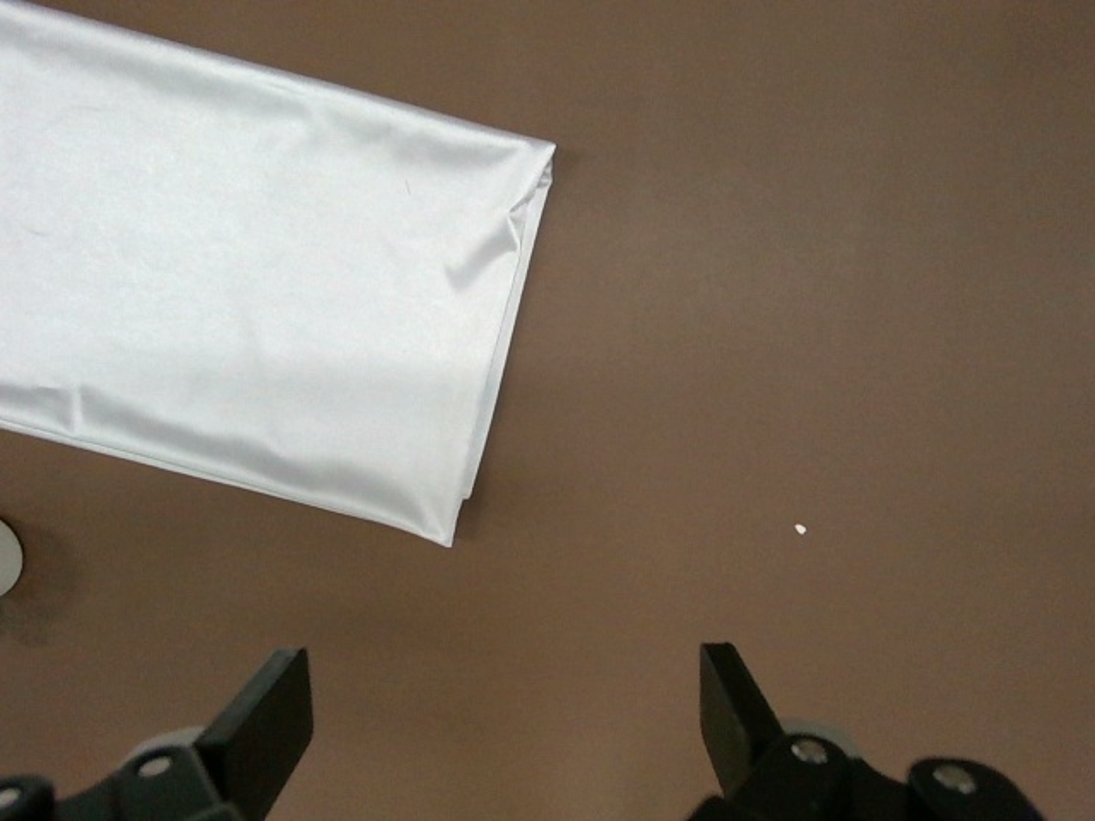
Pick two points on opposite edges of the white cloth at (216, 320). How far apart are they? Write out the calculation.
Physical span ≈ 34.5 cm
Endpoints: (177, 469), (282, 72)
Apparent span = √((282 − 177)² + (469 − 72)²) = 411 px
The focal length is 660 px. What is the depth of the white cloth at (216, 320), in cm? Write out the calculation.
Depth = focal length × physical span / apparent span = 660 × 34.5 / 411 = 55.4 cm
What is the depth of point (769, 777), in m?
0.099
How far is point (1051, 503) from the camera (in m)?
0.578
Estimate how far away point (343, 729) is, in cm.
61.8
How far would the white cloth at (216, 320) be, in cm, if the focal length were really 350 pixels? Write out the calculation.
Depth = focal length × physical span / apparent span = 350 × 34.5 / 411 = 29.4 cm
